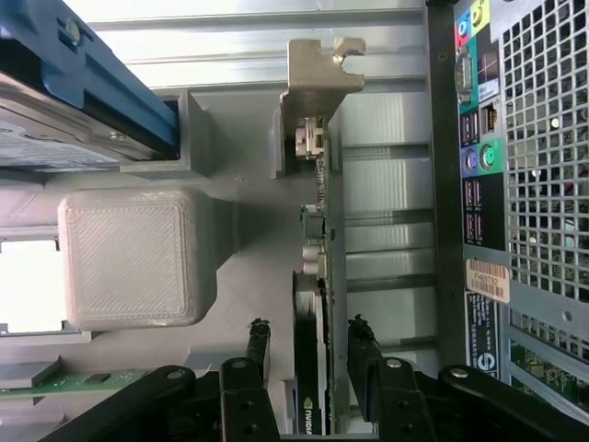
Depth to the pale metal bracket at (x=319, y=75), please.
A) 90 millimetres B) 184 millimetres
A)

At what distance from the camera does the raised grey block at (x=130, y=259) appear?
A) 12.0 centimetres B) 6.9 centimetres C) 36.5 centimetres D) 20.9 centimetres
B)

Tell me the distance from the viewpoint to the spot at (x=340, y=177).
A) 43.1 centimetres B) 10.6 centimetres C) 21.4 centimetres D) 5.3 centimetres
C)

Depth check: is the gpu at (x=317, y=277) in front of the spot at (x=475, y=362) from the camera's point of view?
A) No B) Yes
B)

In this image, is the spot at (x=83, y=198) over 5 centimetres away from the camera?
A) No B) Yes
B)

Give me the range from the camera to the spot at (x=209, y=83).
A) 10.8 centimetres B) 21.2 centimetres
B)

